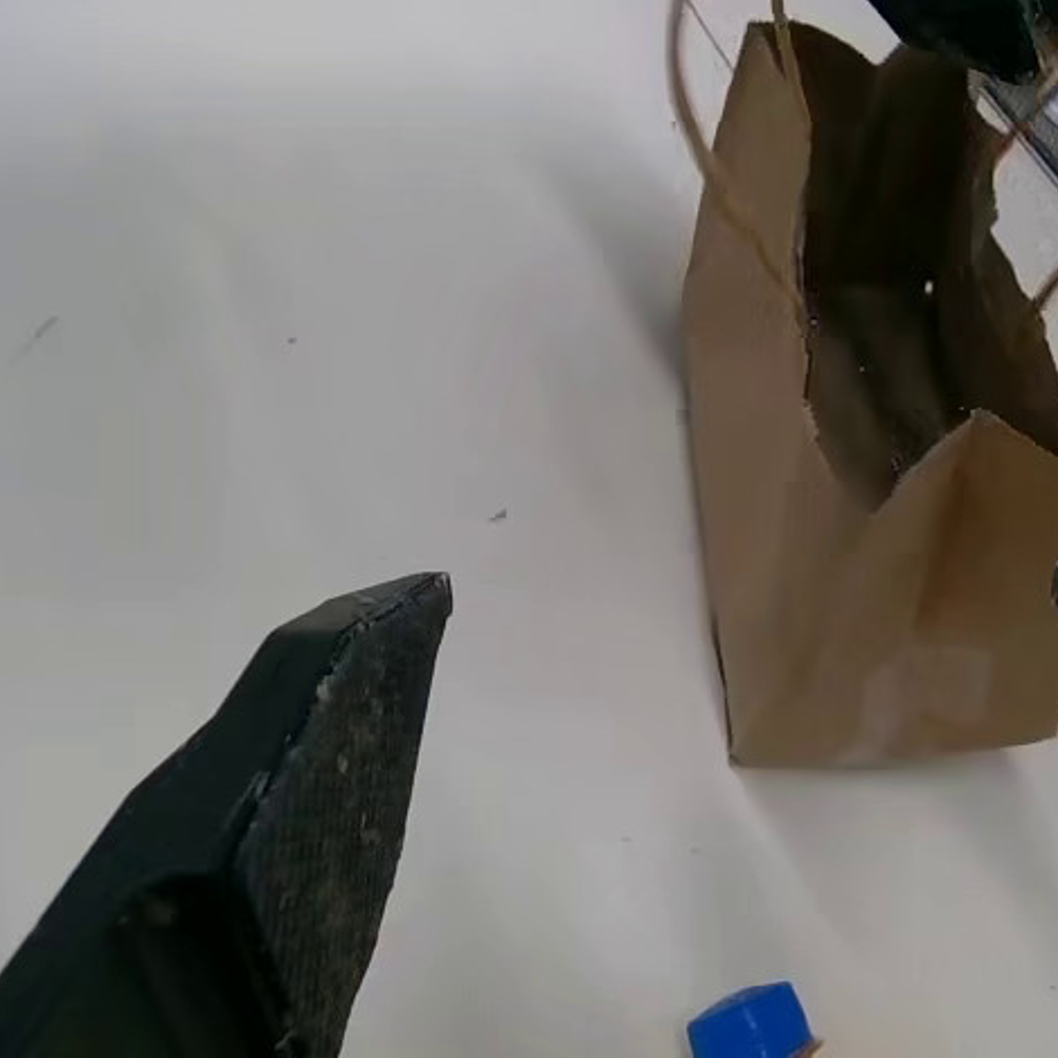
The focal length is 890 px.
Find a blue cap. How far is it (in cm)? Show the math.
Pixel: (748, 1023)
Edge pixels: (694, 1019), (807, 1019)
Size in the image = 807 - 694 = 113 px
True size ≈ 2.9 cm
Distance = focal length · true size / size in the image = 890 · 2.9 / 113 = 22.8 cm
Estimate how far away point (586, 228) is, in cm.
38.5
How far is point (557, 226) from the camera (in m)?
0.380
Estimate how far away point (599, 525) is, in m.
0.310
